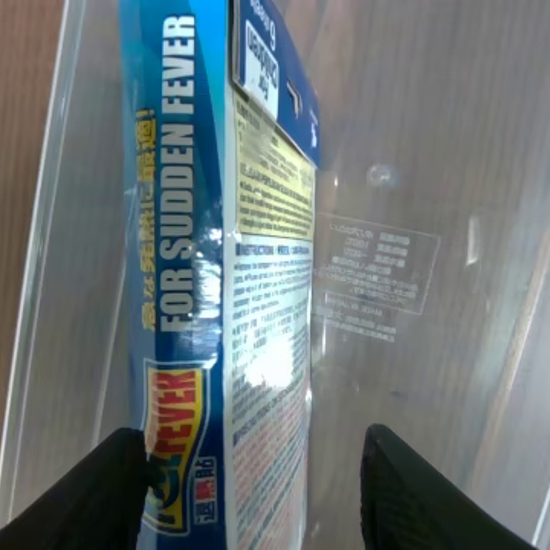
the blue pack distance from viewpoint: 8.9 centimeters
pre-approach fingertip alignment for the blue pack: left: 0.3 centimeters, then up: 6.2 centimeters
